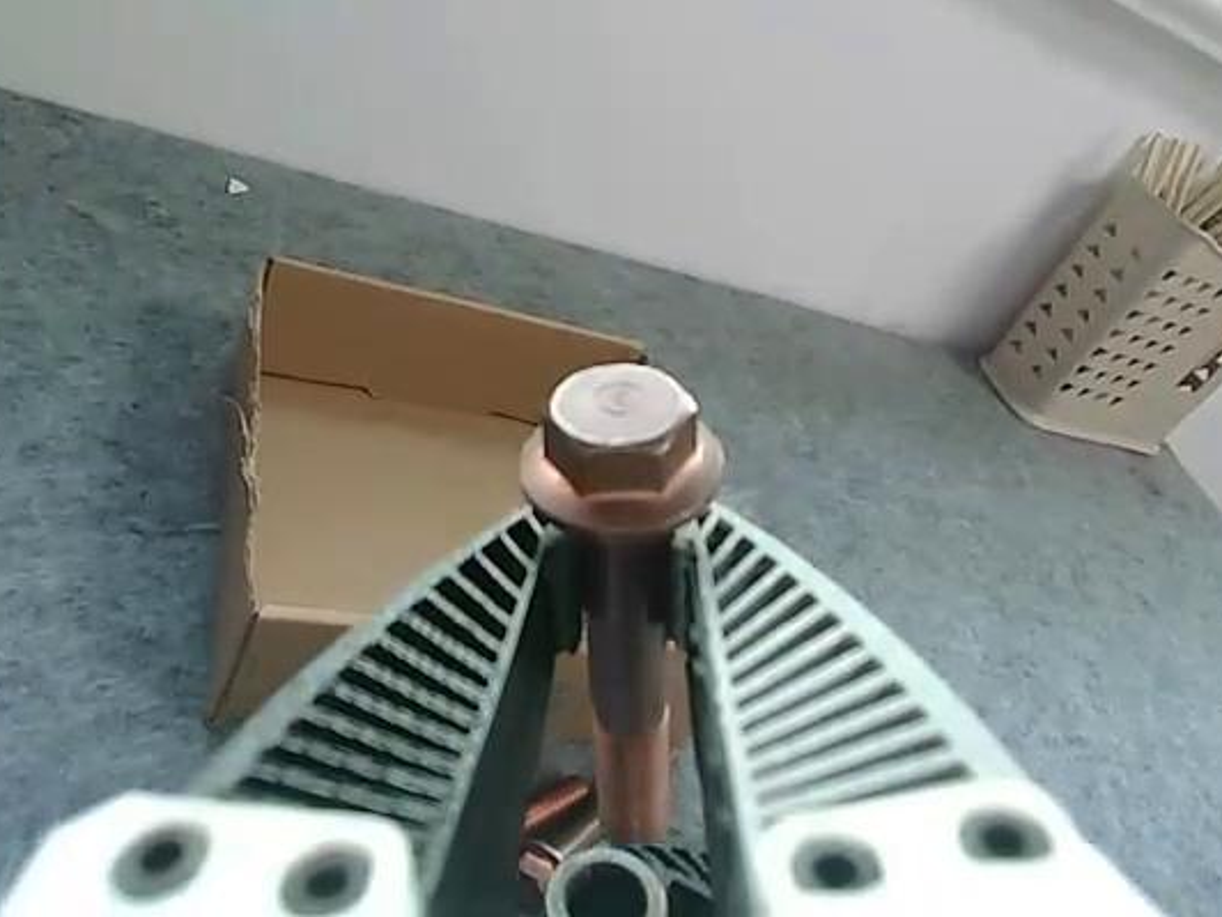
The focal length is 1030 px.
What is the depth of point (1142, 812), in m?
0.441
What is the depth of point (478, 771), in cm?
9.2
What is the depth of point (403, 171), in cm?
52.3
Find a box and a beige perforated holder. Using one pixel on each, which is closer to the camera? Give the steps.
Box: at (387, 401), depth ~ 41.0 cm
Beige perforated holder: at (1147, 318), depth ~ 63.8 cm
Compare the depths: 41.0 < 63.8
Closer: box
